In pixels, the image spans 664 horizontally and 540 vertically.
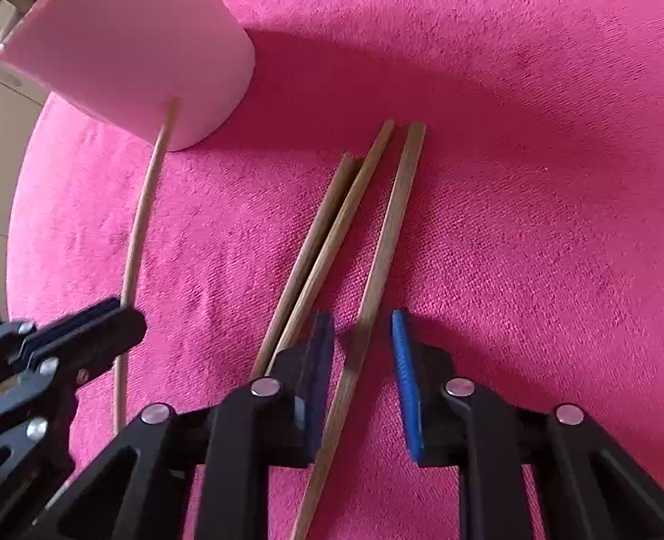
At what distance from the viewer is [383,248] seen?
0.127 m

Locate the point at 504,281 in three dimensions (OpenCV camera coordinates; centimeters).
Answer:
(6.0, 0.5, 11.6)

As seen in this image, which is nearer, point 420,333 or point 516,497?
point 516,497

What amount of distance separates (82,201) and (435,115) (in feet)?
0.687

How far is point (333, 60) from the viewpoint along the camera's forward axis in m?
0.143

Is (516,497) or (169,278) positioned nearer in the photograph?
(516,497)

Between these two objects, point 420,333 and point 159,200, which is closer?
point 420,333

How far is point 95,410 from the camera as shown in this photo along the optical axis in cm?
17.1

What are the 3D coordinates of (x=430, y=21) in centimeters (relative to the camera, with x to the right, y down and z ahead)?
(4.3, -11.1, 13.0)

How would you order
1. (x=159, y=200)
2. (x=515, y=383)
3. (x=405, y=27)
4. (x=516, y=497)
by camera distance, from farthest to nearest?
(x=159, y=200)
(x=405, y=27)
(x=515, y=383)
(x=516, y=497)

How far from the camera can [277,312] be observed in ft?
0.448

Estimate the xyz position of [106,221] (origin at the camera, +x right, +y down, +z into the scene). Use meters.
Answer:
(-0.130, -0.023, 0.176)

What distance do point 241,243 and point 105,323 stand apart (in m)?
0.066

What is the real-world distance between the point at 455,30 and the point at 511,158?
66 millimetres

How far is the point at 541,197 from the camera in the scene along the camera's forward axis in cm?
11.3

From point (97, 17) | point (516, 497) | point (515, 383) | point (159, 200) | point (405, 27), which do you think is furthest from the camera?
point (159, 200)

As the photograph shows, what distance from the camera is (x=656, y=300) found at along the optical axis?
0.096 m

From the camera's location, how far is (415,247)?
126 mm

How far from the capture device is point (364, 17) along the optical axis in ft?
0.460

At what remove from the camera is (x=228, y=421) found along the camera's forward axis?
0.071 m

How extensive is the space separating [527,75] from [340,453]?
0.557ft

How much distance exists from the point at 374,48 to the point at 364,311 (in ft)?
0.368

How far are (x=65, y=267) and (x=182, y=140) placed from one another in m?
0.122
